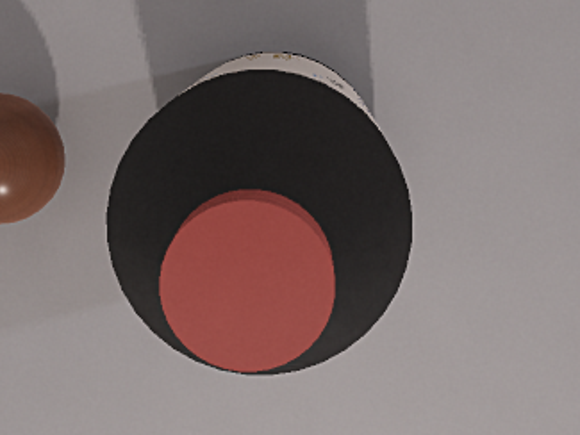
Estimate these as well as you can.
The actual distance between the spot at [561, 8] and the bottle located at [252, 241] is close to 21 cm.
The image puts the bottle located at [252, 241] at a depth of 21 cm.
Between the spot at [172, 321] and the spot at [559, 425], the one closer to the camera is the spot at [172, 321].
